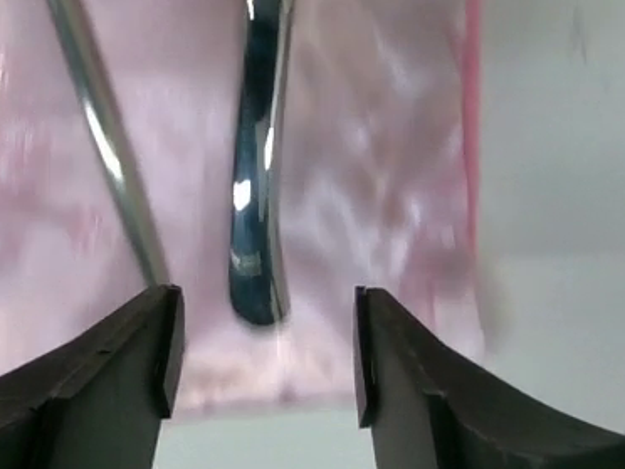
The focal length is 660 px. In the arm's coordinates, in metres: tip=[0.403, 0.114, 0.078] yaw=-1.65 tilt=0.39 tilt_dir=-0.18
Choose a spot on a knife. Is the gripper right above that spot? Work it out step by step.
Knife: pixel (262, 155)
Where the gripper would land: (266, 199)
Error right in the image: about 0.000 m
Error up in the image: about 0.014 m
Image right, in the arm's axes = (cos(yaw), sin(yaw)) = (cos(-1.65), sin(-1.65)) = (-0.079, -0.997)
Image up, in the arm's axes = (-sin(yaw), cos(yaw)) = (0.997, -0.079)
Move = error right * image right + error up * image up = 0.000 * (-0.079, -0.997) + 0.014 * (0.997, -0.079) = (0.014, -0.001) m
Goal = tip + move = (0.403, 0.114) + (0.014, -0.001) = (0.417, 0.113) m
Distance to move = sqrt(0.014^2 + (-0.001)^2) = 0.014 m
Lined up (within 0.02 m)? 0.014 < 0.02, so yes
